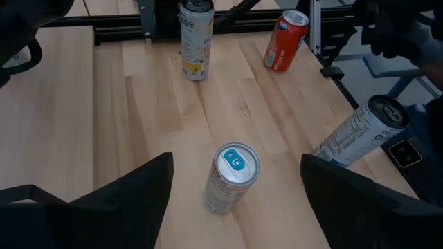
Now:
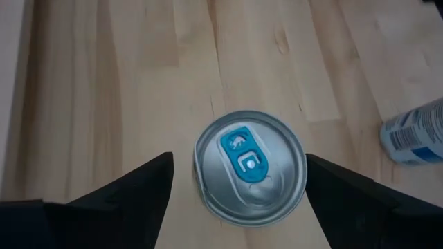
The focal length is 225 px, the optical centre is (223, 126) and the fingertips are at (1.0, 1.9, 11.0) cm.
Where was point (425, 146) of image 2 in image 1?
[332, 158]
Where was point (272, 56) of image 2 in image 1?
[240, 118]
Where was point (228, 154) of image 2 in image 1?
[227, 160]
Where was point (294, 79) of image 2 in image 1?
[256, 130]
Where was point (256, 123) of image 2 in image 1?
[237, 147]
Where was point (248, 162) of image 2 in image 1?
[236, 162]
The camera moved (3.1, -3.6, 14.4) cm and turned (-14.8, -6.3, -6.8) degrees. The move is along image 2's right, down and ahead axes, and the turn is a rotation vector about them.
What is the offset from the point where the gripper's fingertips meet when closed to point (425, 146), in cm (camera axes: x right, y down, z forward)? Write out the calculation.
In image 1: (332, 158)
Lens distortion: small
Without the rotation = (332, 158) rotated by (14.8, 6.3, 6.8) degrees = (362, 115)
Disparity in x = 362 − 425 = -63 px
Pixels from centre = 362 − 223 = 139 px
Depth = (focal length × move right − pixels from centre × move ahead) ÷ disparity = (225 × 3.1 − 139 × 14.4) ÷ (-63) = (697.5 − 2001.6) ÷ (-63) = -1304.1 ÷ (-63) = 20.7 cm
Right of the camera ≈ 18.9 cm
Down from the camera ≈ 1.8 cm
Offset = (right, down, depth) − fingertips = (18.9, 1.8, 20.7) − (1.0, 1.9, 11.0) = (17.9, -0.1, 9.7) cm
Between the fingers? no
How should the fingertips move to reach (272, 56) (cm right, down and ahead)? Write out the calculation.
In image 1: (240, 118)
Lens distortion: small
Without the rotation = (240, 118) rotated by (14.8, 6.3, 6.8) degrees = (271, 61)
Disparity in y = 61 − 56 = 5 px, too small to triangulate
Estimated depth ≈ 27.7 cm
Right of the camera = (x − centre x) × depth ÷ focal length = (272 − 223) × 27.7 ÷ 225 = 6.0 cm
Down from the camera = (y − centre y) × depth ÷ focal length = (56 − 126) × 27.7 ÷ 225 = -8.6 cm
Offset = (right, down, depth) − fingertips = (6.0, -8.6, 27.7) − (1.0, 1.9, 11.0) = (5.0, -10.5, 16.7) cm
Between the fingers? no
